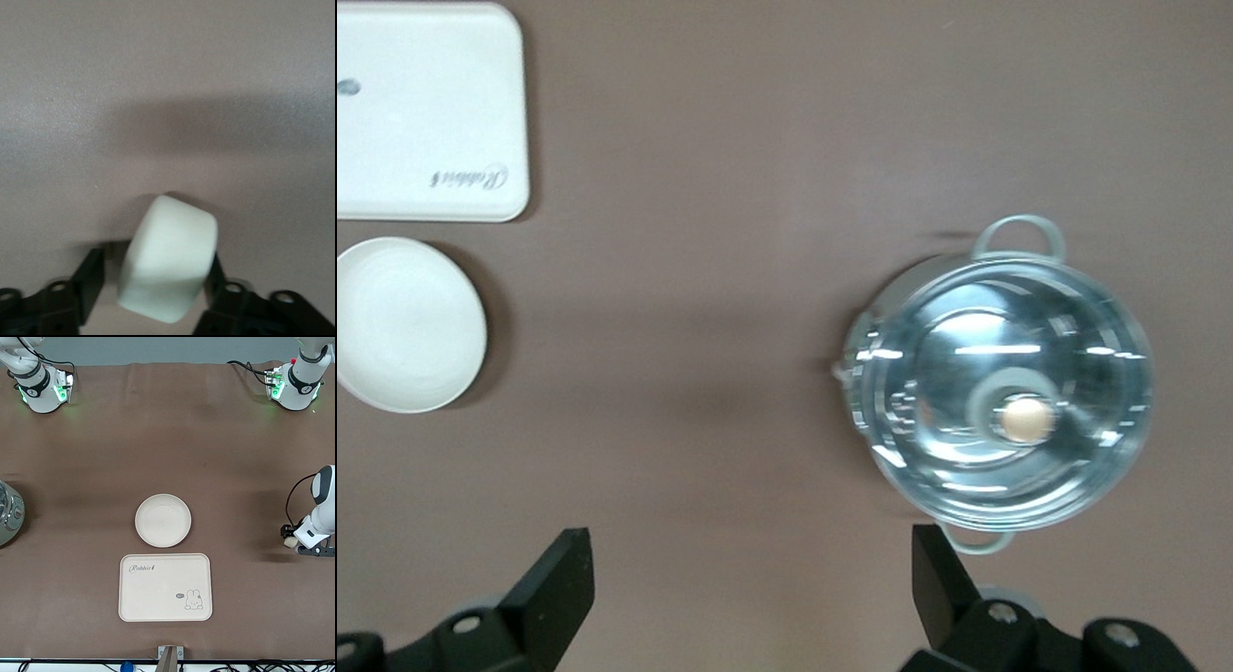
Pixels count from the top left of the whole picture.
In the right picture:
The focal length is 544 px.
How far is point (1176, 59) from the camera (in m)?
0.53
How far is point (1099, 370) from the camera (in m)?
0.49
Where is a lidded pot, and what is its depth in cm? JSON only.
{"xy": [1007, 409], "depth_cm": 41.4}
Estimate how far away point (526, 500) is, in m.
0.65
